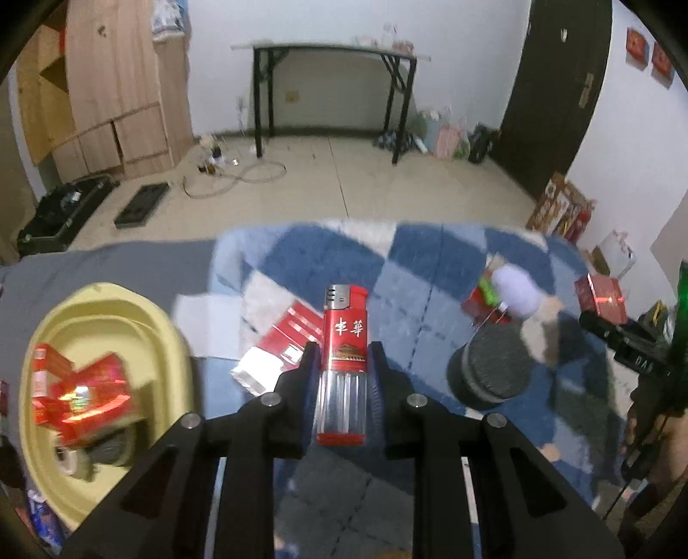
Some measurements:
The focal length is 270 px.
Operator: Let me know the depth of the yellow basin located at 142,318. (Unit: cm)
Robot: 19.1 cm
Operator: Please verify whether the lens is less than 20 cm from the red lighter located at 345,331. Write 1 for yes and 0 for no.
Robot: 1
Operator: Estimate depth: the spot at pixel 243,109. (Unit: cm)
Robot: 138.3 cm
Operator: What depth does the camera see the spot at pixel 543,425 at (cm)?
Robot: 17.5 cm
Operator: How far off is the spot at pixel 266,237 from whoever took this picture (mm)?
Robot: 286 mm
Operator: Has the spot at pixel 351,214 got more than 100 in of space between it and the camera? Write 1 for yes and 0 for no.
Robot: 0
